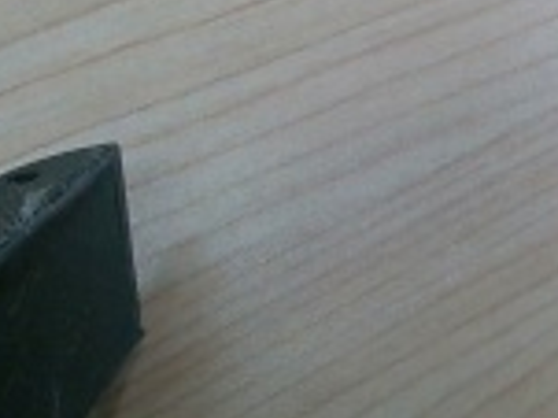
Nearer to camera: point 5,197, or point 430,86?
point 5,197
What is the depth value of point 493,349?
93mm
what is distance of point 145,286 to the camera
104mm
